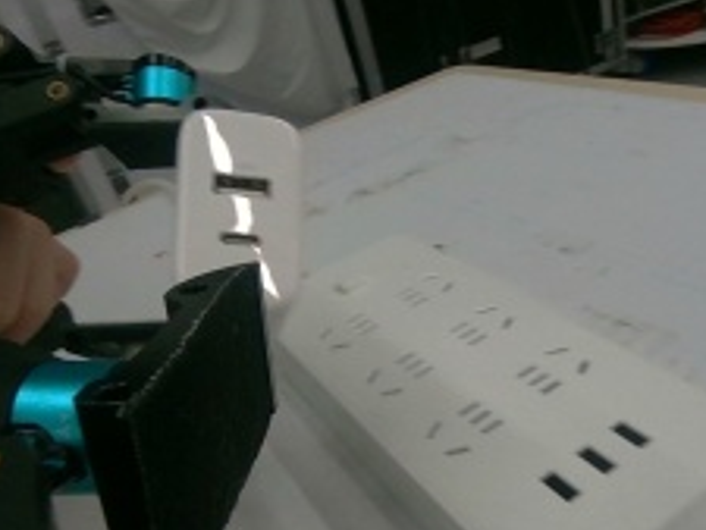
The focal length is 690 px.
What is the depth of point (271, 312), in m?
0.15
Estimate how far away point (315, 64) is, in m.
1.76
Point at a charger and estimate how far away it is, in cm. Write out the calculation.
Position in the image: (243, 214)
Endpoints: (180, 208), (299, 208)
Span in the image = 299 - 180 = 119 px
Physical span ~ 2.6 cm
Distance = focal length * physical span / span in the image = 690 * 2.6 / 119 = 15.1 cm
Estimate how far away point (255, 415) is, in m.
0.10
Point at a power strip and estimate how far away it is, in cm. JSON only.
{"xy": [497, 421], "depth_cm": 21.9}
